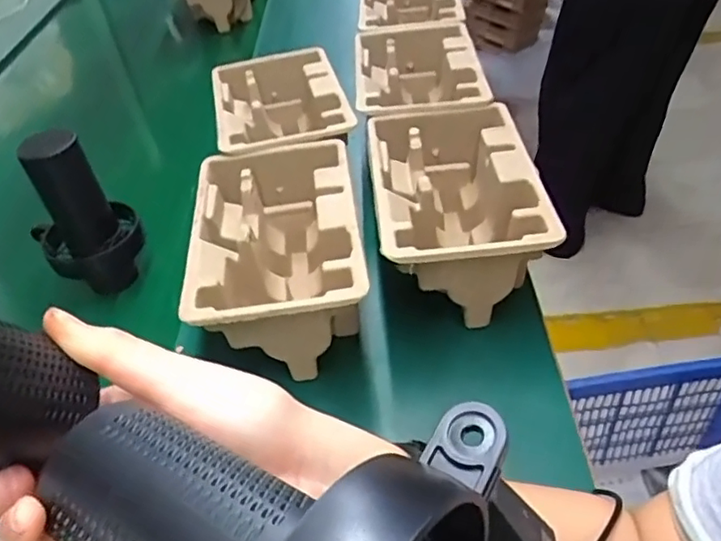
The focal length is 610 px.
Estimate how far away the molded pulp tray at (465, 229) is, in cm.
59.5
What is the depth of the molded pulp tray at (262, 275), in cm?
56.8
